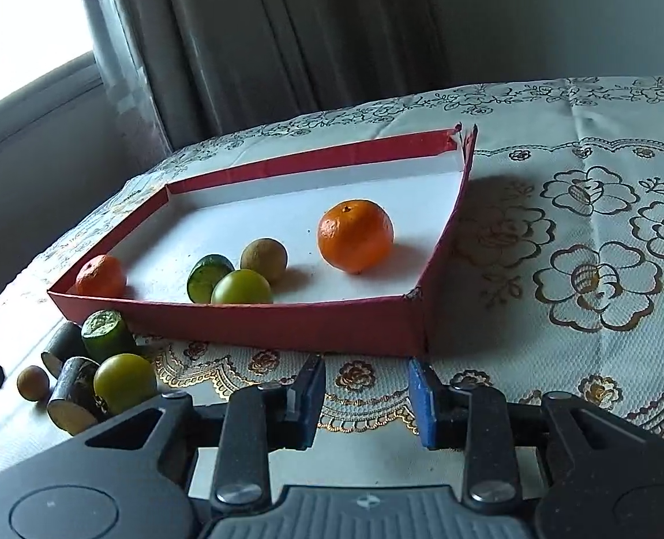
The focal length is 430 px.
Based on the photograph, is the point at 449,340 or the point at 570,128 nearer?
the point at 449,340

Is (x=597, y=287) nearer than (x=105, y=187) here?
Yes

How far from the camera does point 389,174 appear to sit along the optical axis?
0.34 m

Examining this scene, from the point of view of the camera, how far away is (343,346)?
196 mm

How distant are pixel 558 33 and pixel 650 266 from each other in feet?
3.28

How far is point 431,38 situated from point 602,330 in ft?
4.04

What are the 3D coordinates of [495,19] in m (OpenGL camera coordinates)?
(0.433, 0.684, -0.976)

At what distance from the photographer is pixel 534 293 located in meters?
0.19

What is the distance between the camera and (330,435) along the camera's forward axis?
6.58 inches

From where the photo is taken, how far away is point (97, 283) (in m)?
0.31

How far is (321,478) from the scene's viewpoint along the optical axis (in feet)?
0.49

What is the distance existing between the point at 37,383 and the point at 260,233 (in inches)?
8.17

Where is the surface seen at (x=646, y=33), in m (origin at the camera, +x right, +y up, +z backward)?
(0.715, 0.553, -0.689)

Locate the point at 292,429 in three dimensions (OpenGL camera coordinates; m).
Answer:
(-0.009, -0.035, -0.092)

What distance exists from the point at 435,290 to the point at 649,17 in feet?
3.29

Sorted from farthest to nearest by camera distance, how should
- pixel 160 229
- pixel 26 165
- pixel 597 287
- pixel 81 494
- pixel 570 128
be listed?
pixel 26 165
pixel 160 229
pixel 570 128
pixel 597 287
pixel 81 494

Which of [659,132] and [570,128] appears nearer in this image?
[659,132]

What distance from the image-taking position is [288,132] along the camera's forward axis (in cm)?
59.4

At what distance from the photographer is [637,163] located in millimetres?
253

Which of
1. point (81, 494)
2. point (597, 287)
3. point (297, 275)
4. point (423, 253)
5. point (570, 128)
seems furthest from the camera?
point (570, 128)

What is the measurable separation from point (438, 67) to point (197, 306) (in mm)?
1229

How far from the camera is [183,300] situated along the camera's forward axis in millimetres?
290

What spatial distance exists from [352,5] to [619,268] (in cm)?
109.5
